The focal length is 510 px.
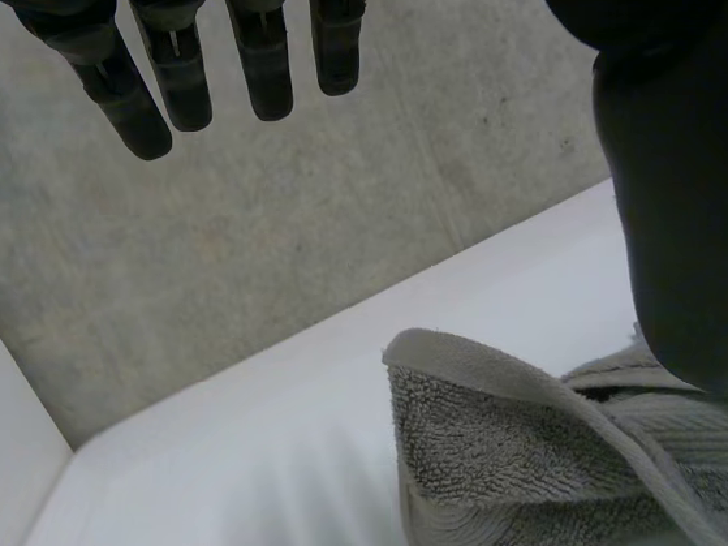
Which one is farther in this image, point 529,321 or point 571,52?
point 571,52

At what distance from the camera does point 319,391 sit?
0.472 m

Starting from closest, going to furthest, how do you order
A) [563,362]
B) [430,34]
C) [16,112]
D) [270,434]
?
[563,362]
[270,434]
[16,112]
[430,34]

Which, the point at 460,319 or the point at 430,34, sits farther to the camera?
the point at 430,34

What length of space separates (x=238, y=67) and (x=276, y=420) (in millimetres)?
418

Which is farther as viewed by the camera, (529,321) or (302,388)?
(302,388)

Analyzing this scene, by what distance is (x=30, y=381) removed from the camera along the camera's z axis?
594 millimetres

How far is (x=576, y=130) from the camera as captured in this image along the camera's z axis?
29.67 inches

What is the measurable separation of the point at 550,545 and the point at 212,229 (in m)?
0.523

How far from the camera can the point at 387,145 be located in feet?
2.222

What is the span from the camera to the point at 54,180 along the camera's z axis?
1.884ft

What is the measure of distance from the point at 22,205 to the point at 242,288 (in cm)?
26.6

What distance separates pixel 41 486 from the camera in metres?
0.502

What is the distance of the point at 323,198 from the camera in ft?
2.176

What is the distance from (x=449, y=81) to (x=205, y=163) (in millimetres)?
339

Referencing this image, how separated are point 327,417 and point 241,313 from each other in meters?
0.277

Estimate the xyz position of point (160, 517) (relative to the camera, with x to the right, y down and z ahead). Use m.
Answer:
(-0.153, 0.184, 0.374)

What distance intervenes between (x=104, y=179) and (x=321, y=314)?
1.018ft

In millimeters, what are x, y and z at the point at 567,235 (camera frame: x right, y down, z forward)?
(238, -44, 606)

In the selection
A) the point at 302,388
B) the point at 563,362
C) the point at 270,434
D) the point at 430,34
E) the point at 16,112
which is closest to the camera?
the point at 563,362

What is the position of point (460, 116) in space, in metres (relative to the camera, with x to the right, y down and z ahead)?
(0.130, -0.212, 0.701)

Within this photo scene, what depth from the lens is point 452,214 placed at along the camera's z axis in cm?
71.6

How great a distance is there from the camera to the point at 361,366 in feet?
1.589
